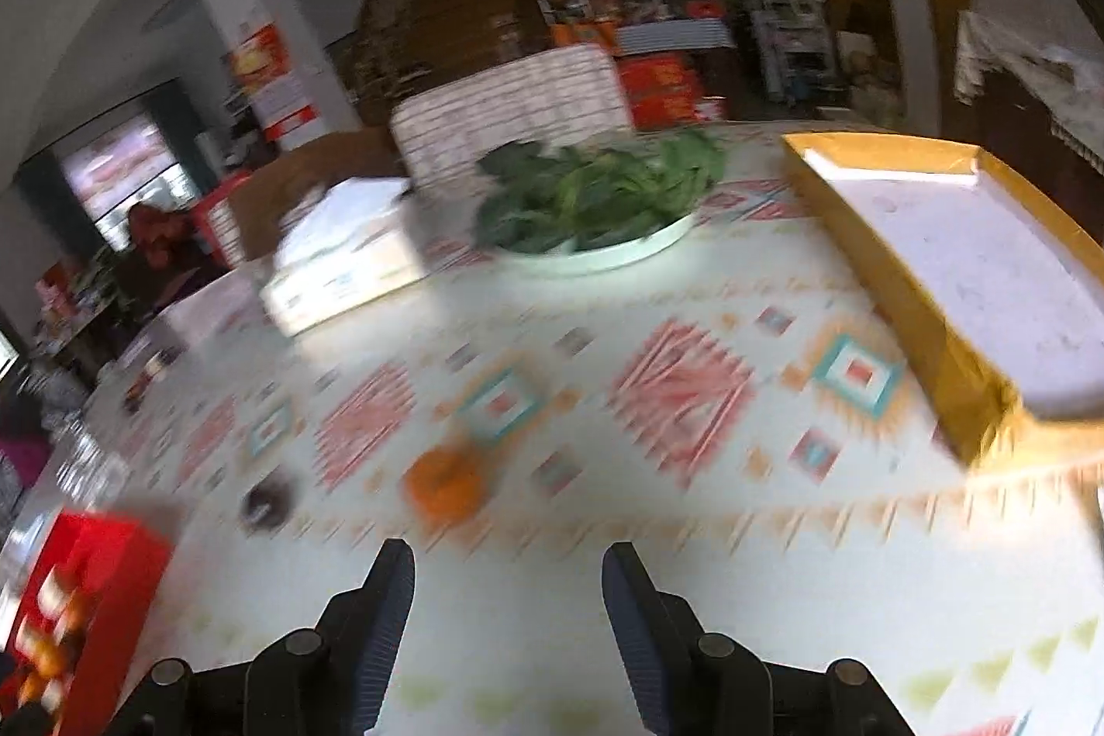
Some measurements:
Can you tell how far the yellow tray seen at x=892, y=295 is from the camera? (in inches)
Its depth is about 6.8 inches.
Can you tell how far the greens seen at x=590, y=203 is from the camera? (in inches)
Its depth is about 10.4 inches.
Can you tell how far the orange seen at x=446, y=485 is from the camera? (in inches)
Its depth is about 7.5 inches.
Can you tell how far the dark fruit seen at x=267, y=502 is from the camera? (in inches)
Its depth is about 9.2 inches.
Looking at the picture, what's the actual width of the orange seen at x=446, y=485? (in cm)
I'd estimate 3.3 centimetres.
